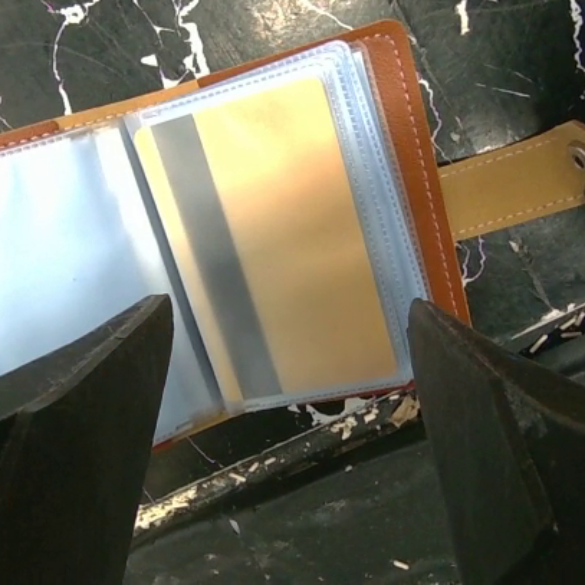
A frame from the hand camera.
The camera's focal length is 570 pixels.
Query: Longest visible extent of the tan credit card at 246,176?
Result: 86 millimeters, roughly.
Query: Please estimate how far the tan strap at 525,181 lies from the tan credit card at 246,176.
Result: I'd say 76 millimeters.
